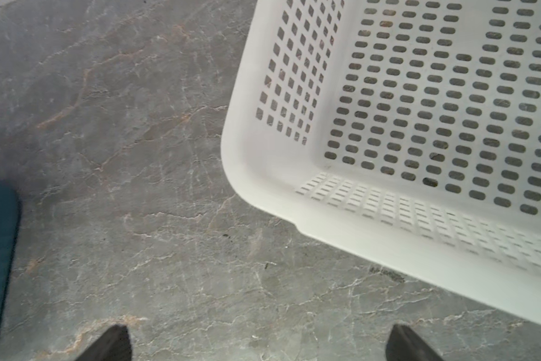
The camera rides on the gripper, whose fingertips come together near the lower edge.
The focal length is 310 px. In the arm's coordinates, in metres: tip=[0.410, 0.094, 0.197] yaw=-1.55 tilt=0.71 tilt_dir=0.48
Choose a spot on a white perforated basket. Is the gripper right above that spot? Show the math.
White perforated basket: pixel (242, 128)
Spot straight below the gripper: (331, 262)
Offset right in the picture ~ -0.037 m
Offset up in the picture ~ 0.087 m
Picture right, in the arm's axes = (cos(yaw), sin(yaw)) = (cos(-1.55), sin(-1.55)) = (0.021, -1.000)
Picture up, in the arm's axes = (-sin(yaw), cos(yaw)) = (1.000, 0.021)
Move = offset right * picture right + offset up * picture up = -0.037 * (0.021, -1.000) + 0.087 * (1.000, 0.021) = (0.086, 0.039) m
New position = tip + move = (0.410, 0.094) + (0.086, 0.039) = (0.496, 0.133) m
Length of the move = sqrt(0.086**2 + 0.039**2) = 0.094 m
Lined up (within 0.02 m)? 0.094 >= 0.02, so no
